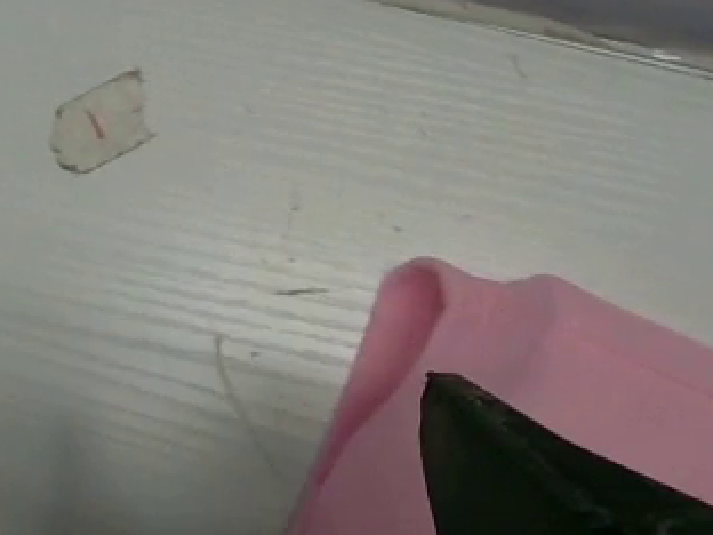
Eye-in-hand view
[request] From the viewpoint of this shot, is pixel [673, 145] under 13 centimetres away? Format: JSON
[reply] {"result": false}
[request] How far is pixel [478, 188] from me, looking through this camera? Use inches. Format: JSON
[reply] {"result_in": 9.3}
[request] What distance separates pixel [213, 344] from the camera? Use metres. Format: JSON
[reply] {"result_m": 0.224}
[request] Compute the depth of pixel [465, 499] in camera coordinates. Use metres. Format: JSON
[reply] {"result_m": 0.127}
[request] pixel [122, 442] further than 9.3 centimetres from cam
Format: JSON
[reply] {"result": true}
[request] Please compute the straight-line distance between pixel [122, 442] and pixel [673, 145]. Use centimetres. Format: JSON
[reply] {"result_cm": 15.7}
